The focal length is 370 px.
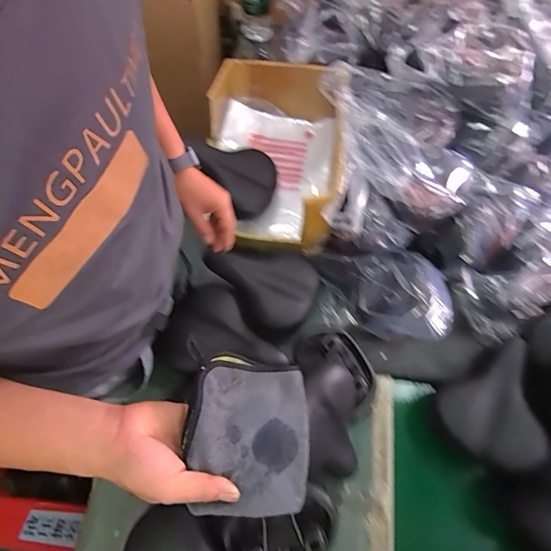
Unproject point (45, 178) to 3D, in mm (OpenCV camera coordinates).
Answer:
(-144, -61, 230)

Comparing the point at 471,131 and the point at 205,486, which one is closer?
the point at 205,486

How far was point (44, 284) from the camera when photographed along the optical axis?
270mm

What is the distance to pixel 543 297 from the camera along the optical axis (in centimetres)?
73.6

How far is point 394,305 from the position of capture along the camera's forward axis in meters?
0.733

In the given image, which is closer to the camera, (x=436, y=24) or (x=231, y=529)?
(x=231, y=529)

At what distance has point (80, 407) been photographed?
360 mm

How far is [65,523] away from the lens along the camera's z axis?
103.3cm

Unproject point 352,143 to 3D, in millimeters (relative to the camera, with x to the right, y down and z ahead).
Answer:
(162, -278, 772)

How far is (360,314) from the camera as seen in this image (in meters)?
0.749

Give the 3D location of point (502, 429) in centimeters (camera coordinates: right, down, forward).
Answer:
(38.9, 26.4, 62.9)

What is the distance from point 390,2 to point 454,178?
1.905 ft

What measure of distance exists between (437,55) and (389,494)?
0.849 metres

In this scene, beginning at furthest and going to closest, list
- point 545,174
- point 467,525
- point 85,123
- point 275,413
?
point 545,174 → point 467,525 → point 275,413 → point 85,123

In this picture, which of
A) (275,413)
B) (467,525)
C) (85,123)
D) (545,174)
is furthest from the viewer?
(545,174)

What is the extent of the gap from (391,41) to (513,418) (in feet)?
2.880

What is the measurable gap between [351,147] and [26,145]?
664 mm

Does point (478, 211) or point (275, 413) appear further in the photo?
point (478, 211)

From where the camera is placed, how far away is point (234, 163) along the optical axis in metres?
0.805

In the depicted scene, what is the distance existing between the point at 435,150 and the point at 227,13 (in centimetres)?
97.2

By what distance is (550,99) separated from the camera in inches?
32.55

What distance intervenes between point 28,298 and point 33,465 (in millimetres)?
186

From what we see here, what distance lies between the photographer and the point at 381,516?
2.126 ft
